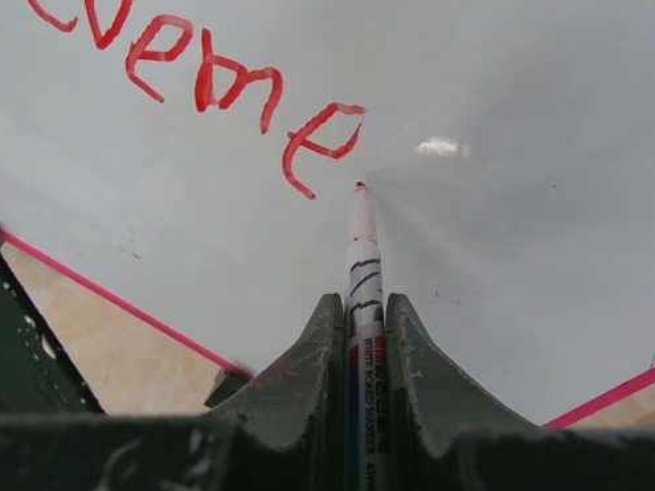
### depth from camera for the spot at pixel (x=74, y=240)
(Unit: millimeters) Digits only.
281

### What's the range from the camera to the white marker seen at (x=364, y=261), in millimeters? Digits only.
150

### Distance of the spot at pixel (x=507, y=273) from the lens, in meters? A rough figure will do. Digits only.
0.19

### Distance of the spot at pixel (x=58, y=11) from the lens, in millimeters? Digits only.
194

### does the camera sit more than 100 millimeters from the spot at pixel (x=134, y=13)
Yes

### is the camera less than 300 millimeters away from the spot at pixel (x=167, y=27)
Yes

